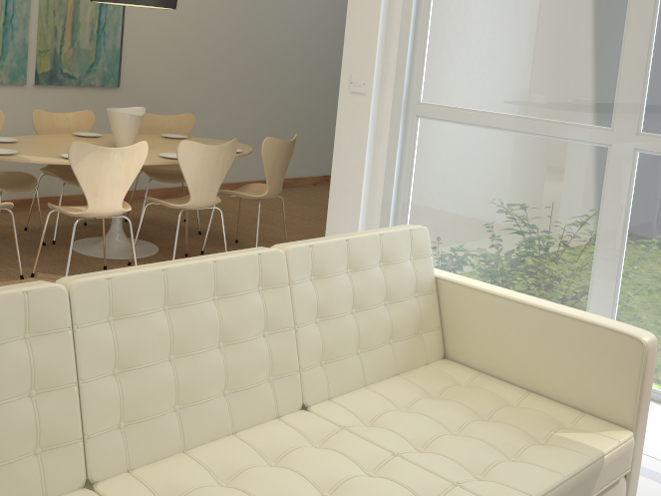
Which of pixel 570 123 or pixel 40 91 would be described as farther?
pixel 40 91

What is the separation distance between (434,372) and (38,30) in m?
4.94

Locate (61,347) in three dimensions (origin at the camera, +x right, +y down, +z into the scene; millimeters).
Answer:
(-657, 242, 2163)

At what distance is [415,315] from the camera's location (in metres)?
3.26

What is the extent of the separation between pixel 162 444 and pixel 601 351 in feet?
4.81

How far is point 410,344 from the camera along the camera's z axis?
3226 mm

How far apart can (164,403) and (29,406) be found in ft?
1.30

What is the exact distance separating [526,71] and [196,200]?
2203mm

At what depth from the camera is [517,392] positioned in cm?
315

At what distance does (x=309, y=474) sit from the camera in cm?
241

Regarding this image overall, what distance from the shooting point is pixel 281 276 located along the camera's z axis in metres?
2.75

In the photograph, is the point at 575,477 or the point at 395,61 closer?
the point at 575,477

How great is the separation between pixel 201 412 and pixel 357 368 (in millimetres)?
679

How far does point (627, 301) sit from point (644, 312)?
9 cm

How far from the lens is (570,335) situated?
9.99 ft

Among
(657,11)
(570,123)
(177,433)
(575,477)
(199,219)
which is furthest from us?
(199,219)

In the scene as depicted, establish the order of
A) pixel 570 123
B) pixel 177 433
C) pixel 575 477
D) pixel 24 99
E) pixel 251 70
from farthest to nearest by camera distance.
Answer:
pixel 251 70 > pixel 24 99 > pixel 570 123 > pixel 575 477 > pixel 177 433

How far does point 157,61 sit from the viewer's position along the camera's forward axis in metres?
7.75

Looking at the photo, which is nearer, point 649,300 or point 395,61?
point 649,300

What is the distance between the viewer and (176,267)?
245cm

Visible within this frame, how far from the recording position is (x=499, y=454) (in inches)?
106

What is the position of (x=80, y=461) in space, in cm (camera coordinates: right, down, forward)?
(-61, 52, 219)

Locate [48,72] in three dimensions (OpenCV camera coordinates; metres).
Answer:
(-2.28, -1.41, 6.93)
